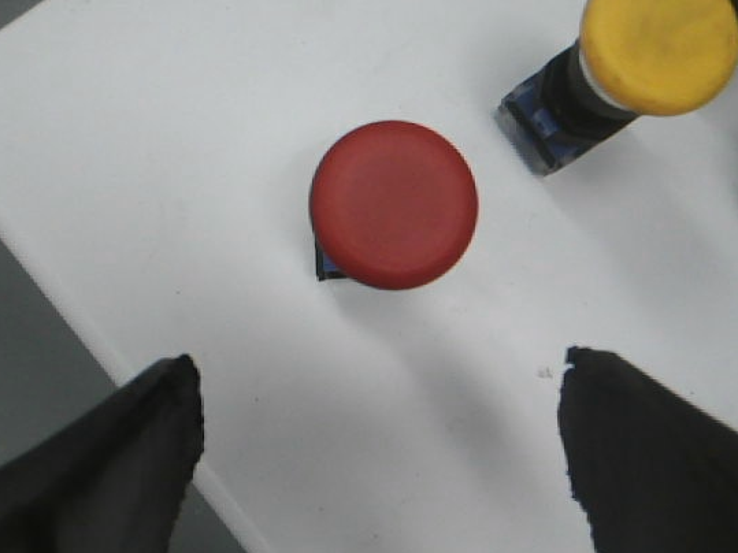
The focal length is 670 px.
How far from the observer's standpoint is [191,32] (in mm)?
220

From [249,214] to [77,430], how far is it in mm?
137

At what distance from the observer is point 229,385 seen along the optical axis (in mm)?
215

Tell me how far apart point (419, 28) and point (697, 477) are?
18.5 cm

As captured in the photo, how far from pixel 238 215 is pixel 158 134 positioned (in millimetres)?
36

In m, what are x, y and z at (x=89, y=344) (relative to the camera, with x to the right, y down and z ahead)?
(-0.086, 0.021, 0.213)

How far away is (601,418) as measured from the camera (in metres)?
0.10

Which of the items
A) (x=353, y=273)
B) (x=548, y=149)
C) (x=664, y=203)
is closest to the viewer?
(x=353, y=273)

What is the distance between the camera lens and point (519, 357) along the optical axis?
22.3cm

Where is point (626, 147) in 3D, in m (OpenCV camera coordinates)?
(0.088, -0.044, 0.229)

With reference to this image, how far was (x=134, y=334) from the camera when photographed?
0.701 feet

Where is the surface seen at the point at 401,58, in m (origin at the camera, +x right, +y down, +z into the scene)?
(0.011, -0.074, 0.225)

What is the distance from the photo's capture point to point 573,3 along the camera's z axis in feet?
0.76

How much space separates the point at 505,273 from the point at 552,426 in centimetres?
5.2

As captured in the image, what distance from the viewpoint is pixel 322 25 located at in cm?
22.3

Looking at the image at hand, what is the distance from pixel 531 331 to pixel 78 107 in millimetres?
163

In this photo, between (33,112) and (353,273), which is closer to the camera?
(353,273)

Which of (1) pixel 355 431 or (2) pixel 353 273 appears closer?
(2) pixel 353 273

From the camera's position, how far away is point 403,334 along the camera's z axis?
220 mm

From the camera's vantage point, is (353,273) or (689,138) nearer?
(353,273)

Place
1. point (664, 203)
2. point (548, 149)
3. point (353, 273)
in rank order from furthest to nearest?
point (664, 203)
point (548, 149)
point (353, 273)

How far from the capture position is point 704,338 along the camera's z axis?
0.23 meters
